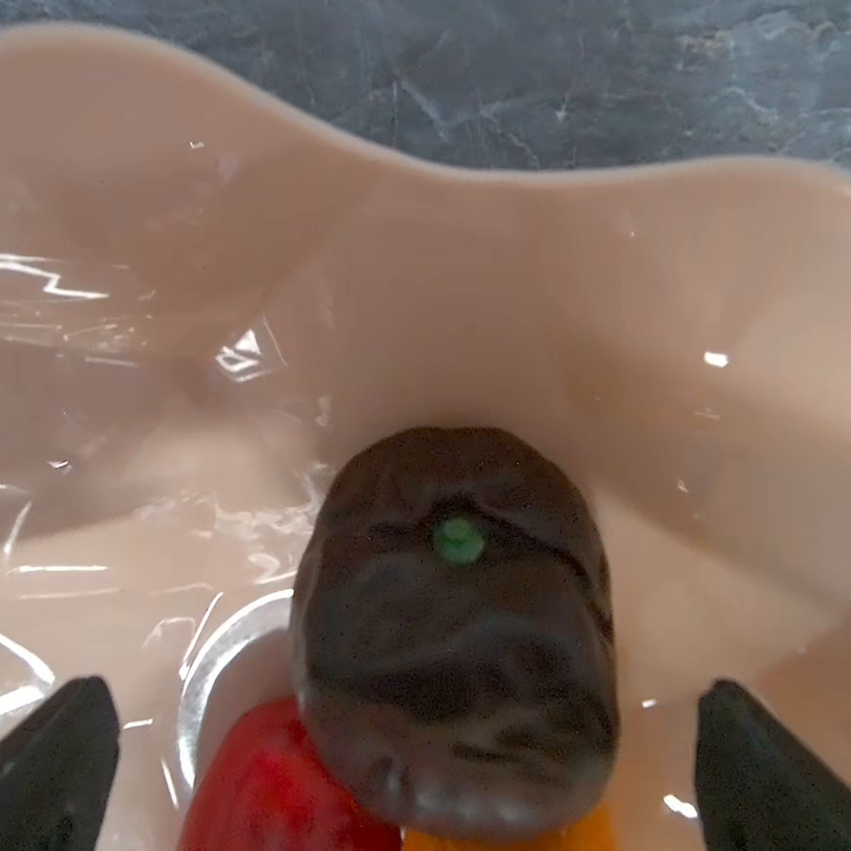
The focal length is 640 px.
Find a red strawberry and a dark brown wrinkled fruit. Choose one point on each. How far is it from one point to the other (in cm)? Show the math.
Red strawberry: pixel (273, 835), depth ~ 11.0 cm
Dark brown wrinkled fruit: pixel (461, 624), depth ~ 8.8 cm
Difference across the image ~ 5.2 cm
Depth difference = 11.0 - 8.8 = 2.2 cm
Distance = sqrt(difference across the image**2 + depth difference**2) = sqrt(5.2**2 + 2.2**2) = 5.6 cm
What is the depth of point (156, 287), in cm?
9.4
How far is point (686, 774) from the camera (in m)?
0.136
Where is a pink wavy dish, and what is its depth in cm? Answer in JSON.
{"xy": [67, 281], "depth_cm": 8.8}
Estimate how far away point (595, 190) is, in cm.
8.3
